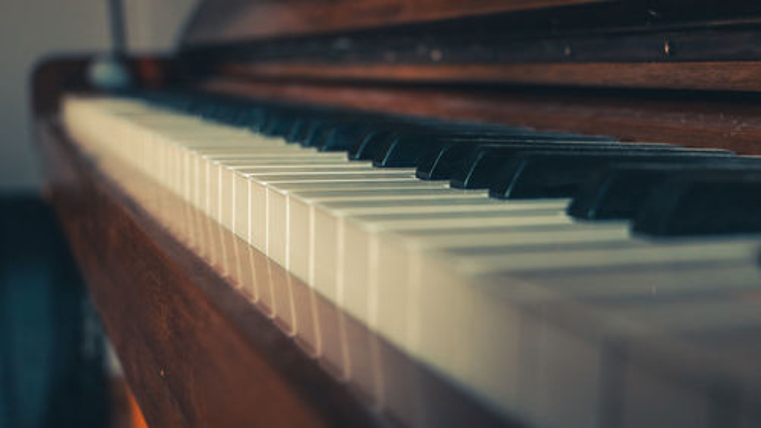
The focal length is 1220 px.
The longest side of the black key at [433, 142] is approximately 85mm.
The camera's distance to the black key at [433, 142] comes out to 457mm.
